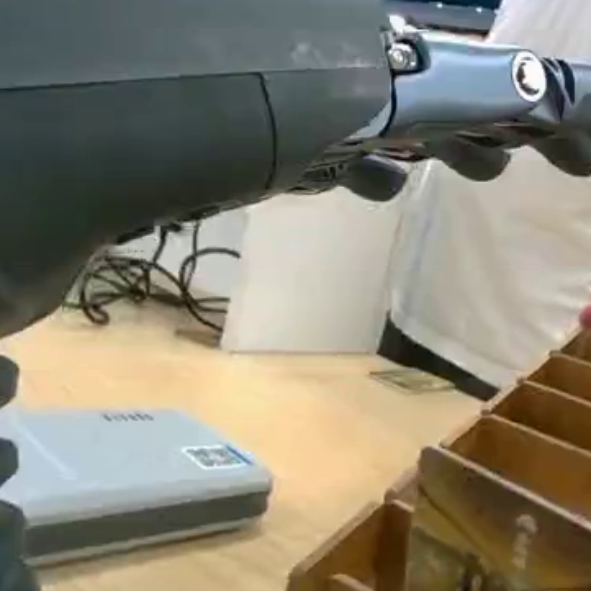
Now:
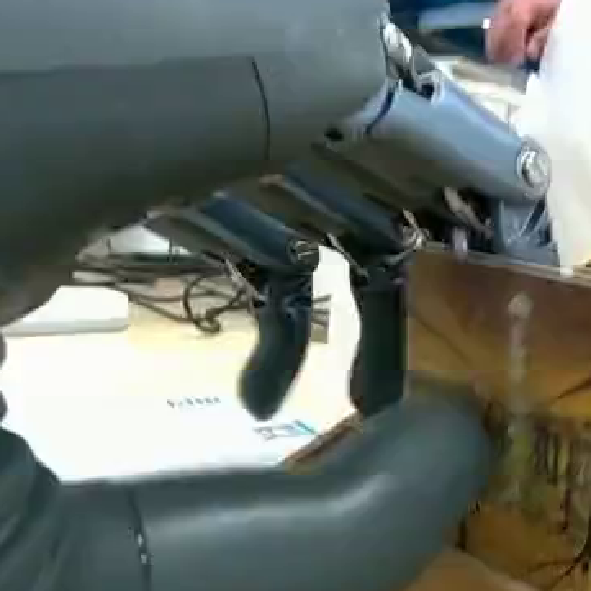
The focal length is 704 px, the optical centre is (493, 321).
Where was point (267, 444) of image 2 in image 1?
[208, 470]
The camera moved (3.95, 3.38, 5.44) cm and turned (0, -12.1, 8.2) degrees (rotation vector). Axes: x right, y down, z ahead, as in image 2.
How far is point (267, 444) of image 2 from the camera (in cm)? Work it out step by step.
Match in image 1: (208, 470)
Lens distortion: small
With the camera's turn undone = (208, 470) rotated by (0, 12.1, -8.2) degrees = (391, 488)
Shift in x = 391 − 267 = 124 px
Pixels from centre = 391 − 493 = -102 px
Depth = (focal length × move right − pixels from centre × move ahead) ÷ shift = (704 × 3.95 − (-102) × 5.44) ÷ 124 = (2780.8 − (-554.88)) ÷ 124 = 3335.68 ÷ 124 = 26.9 cm
